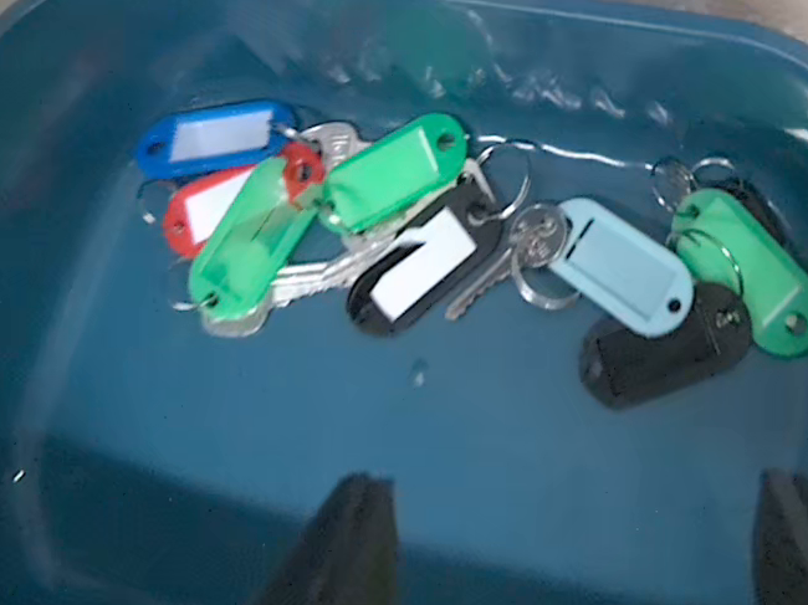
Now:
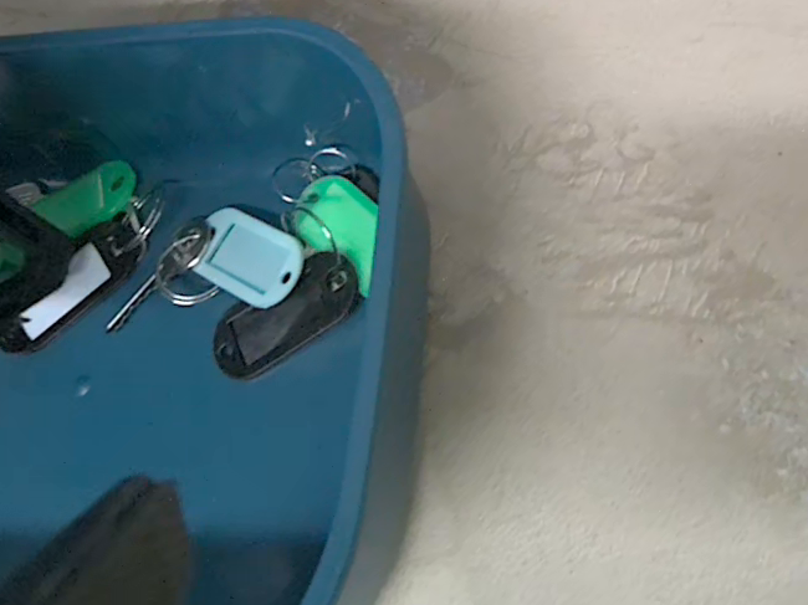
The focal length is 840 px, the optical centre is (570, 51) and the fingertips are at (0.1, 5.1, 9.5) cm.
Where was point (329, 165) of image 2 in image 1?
[711, 175]
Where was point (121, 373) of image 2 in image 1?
[469, 371]
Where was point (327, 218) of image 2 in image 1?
[731, 246]
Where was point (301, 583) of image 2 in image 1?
out of view
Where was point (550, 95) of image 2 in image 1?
out of view
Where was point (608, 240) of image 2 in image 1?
out of view
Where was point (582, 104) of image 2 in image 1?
out of view
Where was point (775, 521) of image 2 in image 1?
out of view
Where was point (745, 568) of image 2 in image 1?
out of view
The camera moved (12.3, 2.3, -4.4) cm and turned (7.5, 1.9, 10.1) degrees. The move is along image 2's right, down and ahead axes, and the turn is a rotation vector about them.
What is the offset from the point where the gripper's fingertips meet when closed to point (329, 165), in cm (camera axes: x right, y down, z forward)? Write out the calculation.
Same point in image 1: (711, 175)
Lens distortion: small
Corrected for the turn = (711, 175) rotated by (-7.5, -1.9, -10.1) degrees = (716, 264)
Disparity in x = 716 - 329 = 387 px
Pixels from centre = 716 - 570 = 146 px
Depth = (focal length * move right - pixels from centre * move ahead) / disparity = (840 * 12.3 - 146 * (-4.4)) / 387 = (10332 - (-642.4)) / 387 = 10974.4 / 387 = 28.4 cm
Right of the camera ~ -8.2 cm
Down from the camera ~ 3.6 cm
Offset = (right, down, depth) - fingertips = (-8.2, 3.6, 28.4) - (0.1, 5.1, 9.5) = (-8.3, -1.5, 18.9) cm
Between the fingers? no
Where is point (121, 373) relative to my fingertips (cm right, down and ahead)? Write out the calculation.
Same point in image 1: (469, 371)
Lens distortion: small
Corrected for the turn = (469, 371) rotated by (-7.5, -1.9, -10.1) degrees = (505, 522)
Disparity in x = 505 - 121 = 384 px
Pixels from centre = 505 - 570 = -65 px
Depth = (focal length * move right - pixels from centre * move ahead) / disparity = (840 * 12.3 - (-65) * (-4.4)) / 384 = (10332 - 286) / 384 = 10046 / 384 = 26.2 cm
Right of the camera ~ -14.1 cm
Down from the camera ~ 9.4 cm
Offset = (right, down, depth) - fingertips = (-14.1, 9.4, 26.2) - (0.1, 5.1, 9.5) = (-14.2, 4.3, 16.7) cm
Between the fingers? no
